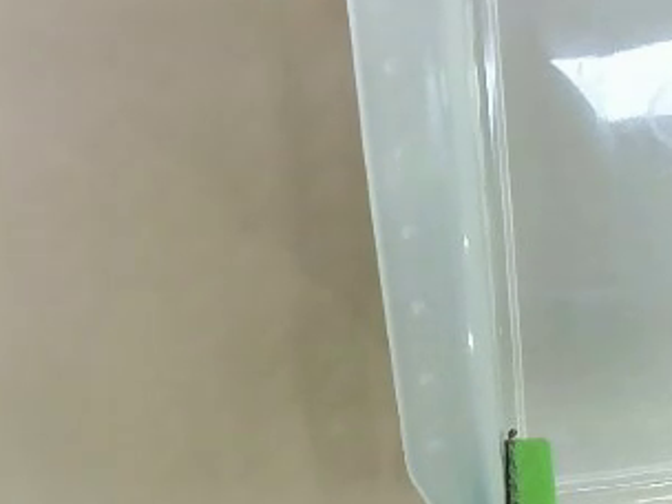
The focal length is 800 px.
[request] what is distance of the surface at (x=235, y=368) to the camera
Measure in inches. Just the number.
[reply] 7.9
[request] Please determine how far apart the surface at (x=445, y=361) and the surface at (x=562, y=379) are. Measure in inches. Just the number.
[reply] 4.1
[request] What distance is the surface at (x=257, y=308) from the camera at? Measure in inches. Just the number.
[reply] 7.7
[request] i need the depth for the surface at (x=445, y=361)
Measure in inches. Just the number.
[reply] 4.2
